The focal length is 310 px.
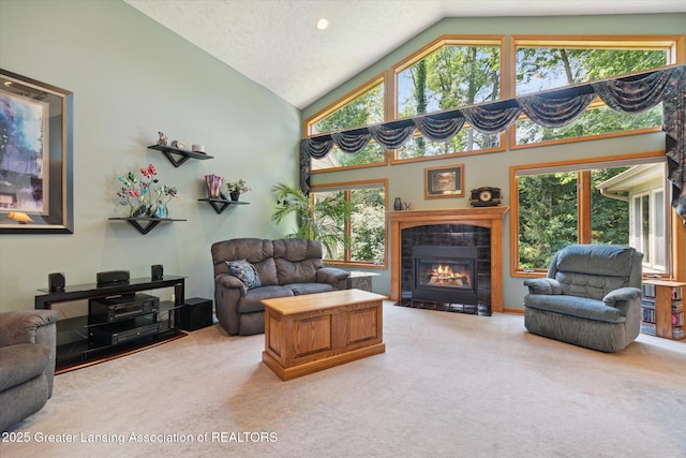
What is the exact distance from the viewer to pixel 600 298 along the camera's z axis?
11.4 ft

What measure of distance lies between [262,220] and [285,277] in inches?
53.3

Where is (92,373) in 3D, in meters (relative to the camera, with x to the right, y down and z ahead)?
(-2.05, 1.19, 2.51)

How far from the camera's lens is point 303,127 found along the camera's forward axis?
6172 mm

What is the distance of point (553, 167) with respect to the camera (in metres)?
4.27

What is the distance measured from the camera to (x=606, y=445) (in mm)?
1692

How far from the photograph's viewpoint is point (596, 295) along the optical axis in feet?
11.4

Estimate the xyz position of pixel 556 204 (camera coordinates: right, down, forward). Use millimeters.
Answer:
(3043, -351, 4363)

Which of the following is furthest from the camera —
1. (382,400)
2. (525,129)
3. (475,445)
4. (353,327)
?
(525,129)

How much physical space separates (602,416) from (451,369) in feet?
3.24

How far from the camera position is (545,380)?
7.98 feet

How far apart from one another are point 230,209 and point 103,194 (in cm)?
170

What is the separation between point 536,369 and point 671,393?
84 cm

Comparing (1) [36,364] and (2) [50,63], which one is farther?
(2) [50,63]

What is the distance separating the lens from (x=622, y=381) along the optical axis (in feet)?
7.96

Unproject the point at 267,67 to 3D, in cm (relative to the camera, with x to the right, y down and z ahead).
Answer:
(-118, -253, 479)

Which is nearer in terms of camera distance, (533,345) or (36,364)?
(36,364)

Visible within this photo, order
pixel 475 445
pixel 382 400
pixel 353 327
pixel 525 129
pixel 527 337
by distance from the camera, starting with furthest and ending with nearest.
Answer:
pixel 525 129 > pixel 527 337 > pixel 353 327 > pixel 382 400 > pixel 475 445

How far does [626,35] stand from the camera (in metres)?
3.90

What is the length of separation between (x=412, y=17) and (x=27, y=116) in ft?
15.8

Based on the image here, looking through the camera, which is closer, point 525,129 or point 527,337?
point 527,337

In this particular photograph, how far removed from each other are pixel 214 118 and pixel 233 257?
2.08 m

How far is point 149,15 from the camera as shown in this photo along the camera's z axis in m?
3.62
